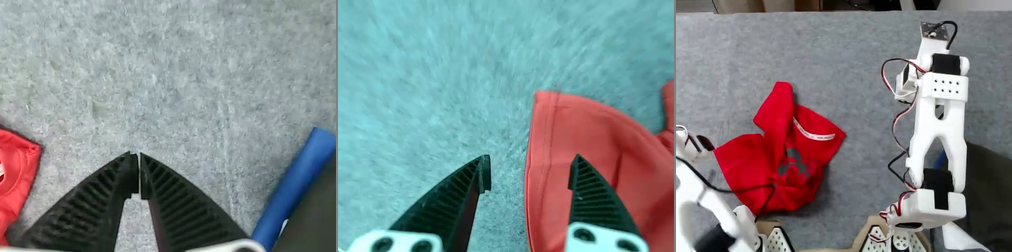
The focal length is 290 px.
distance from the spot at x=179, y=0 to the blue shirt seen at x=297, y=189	6.3 inches
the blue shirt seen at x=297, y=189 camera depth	8.7 inches
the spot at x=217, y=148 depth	9.4 inches
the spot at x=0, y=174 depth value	9.3 inches
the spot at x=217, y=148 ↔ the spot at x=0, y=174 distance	7.0 inches
